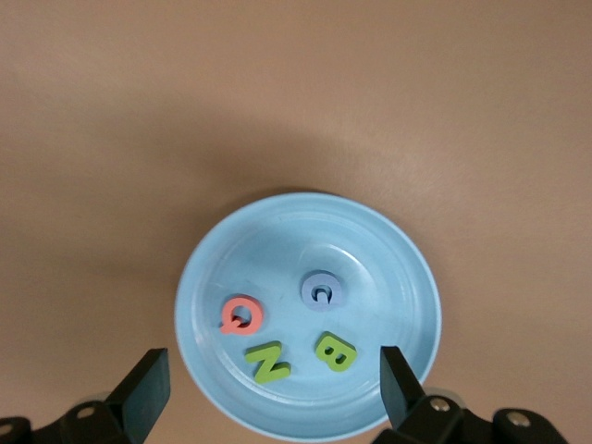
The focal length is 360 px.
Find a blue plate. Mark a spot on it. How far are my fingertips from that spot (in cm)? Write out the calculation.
Where the fingertips would meet: at (274, 353), depth: about 16.4 cm
Blue plate: at (287, 238), depth: about 27.4 cm
Ahead = object depth - fingertip depth = 27.4 - 16.4 = 11.0 cm
Right of the fingertips: about 0.2 cm
Down from the fingertips: about -4.9 cm
Distance = sqrt(ahead^2 + right^2 + down^2) = sqrt(11.0^2 + 0.2^2 + (-4.9)^2) = 12.0 cm
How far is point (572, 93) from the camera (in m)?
0.255
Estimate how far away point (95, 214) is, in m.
0.286
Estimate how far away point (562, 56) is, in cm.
25.2
